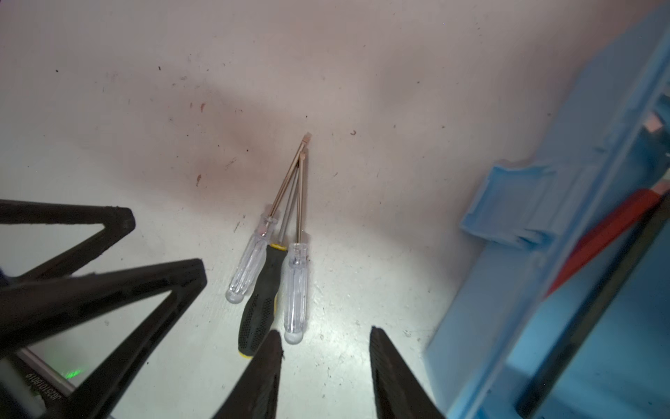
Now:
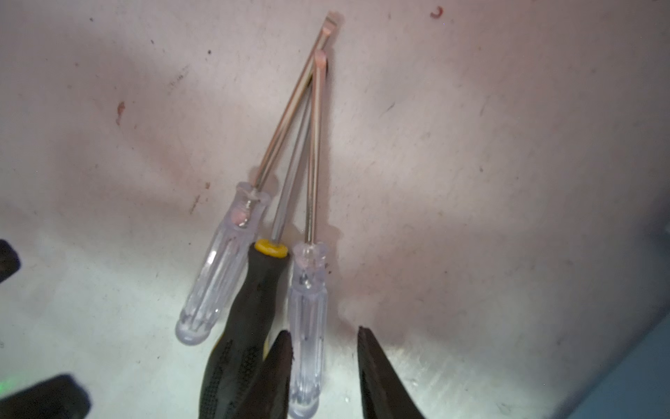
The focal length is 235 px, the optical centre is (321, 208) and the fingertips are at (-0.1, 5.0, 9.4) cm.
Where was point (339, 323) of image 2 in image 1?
[314, 288]
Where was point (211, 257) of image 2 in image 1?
[246, 254]
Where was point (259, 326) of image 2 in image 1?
[272, 287]
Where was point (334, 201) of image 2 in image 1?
[310, 222]
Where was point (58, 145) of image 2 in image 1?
[161, 198]
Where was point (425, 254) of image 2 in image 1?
[357, 247]
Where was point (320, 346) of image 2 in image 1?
[304, 302]
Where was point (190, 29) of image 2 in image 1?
[238, 139]
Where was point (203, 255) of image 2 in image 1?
[241, 254]
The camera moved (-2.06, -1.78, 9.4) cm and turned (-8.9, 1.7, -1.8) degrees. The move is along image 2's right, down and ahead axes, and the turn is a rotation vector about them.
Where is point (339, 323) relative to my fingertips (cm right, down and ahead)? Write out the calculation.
In image 1: (314, 288)
Lens distortion: small
Without the rotation = (314, 288) rotated by (8.9, -1.7, 1.8) degrees = (306, 249)
Parallax in y = 249 - 323 = -74 px
Pixels from centre = 249 - 208 = 41 px
Depth = (focal length * move down - pixels from centre * move ahead) / parallax = (235 * (-1.78) - 41 * 9.4) / (-74) = (-418.3 - 385.4) / (-74) = -803.7 / (-74) = 10.9 cm
Right of the camera ≈ 0.8 cm
Down from the camera ≈ 5.0 cm
From the fingertips = (right, down, depth) - fingertips = (0.8, 5.0, 10.9) - (-0.1, 5.0, 9.4) = (0.9, 0.0, 1.5) cm
Is that point where the fingertips would close? maybe
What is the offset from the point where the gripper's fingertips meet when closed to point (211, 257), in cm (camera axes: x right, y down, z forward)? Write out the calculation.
In image 1: (246, 254)
Lens distortion: small
Without the rotation = (246, 254) rotated by (8.9, -1.7, 1.8) degrees = (239, 215)
Parallax in y = 215 - 257 = -42 px
Pixels from centre = 215 - 208 = 7 px
Depth = (focal length * move down - pixels from centre * move ahead) / parallax = (235 * (-1.78) - 7 * 9.4) / (-42) = (-418.3 - 65.8) / (-42) = -484.1 / (-42) = 11.5 cm
Right of the camera ≈ -5.4 cm
Down from the camera ≈ 2.2 cm
From the fingertips = (right, down, depth) - fingertips = (-5.4, 2.2, 11.5) - (-0.1, 5.0, 9.4) = (-5.3, -2.8, 2.1) cm
Is that point where the fingertips would close? no
